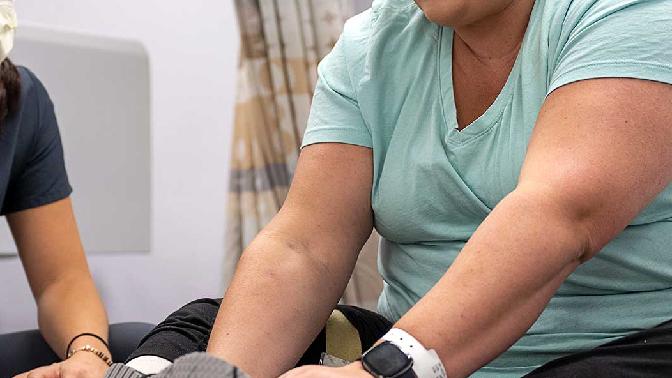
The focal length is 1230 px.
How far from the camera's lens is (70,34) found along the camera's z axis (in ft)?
9.10

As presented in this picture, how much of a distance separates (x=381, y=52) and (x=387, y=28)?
4 centimetres

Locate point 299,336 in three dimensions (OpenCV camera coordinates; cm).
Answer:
(-4, 16, 131)

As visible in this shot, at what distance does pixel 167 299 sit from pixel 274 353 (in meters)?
2.30

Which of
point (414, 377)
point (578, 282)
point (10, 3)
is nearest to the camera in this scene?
point (414, 377)

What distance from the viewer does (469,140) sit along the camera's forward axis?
1.34 m

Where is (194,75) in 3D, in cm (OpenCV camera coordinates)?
(-40, -32, 348)

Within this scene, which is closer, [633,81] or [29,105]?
[633,81]

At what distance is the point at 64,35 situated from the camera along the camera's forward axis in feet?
9.04

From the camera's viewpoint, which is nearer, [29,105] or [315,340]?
[315,340]

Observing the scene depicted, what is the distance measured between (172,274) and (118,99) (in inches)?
30.6

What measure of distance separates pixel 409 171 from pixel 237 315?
0.26 m

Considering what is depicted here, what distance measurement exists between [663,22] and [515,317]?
33 centimetres

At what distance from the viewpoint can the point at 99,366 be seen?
158 cm

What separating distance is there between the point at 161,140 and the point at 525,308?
2.53m

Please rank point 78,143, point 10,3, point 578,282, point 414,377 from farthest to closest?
point 78,143
point 10,3
point 578,282
point 414,377

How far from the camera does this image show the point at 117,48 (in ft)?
9.43

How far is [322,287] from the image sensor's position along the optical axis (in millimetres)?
1354

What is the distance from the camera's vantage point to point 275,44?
292cm

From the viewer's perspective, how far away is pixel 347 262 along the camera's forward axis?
1.41 metres

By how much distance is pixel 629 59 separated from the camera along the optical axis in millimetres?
1183

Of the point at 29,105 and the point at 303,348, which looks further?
the point at 29,105

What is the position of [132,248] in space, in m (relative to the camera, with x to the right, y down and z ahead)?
(-0.49, 0.14, 2.96)
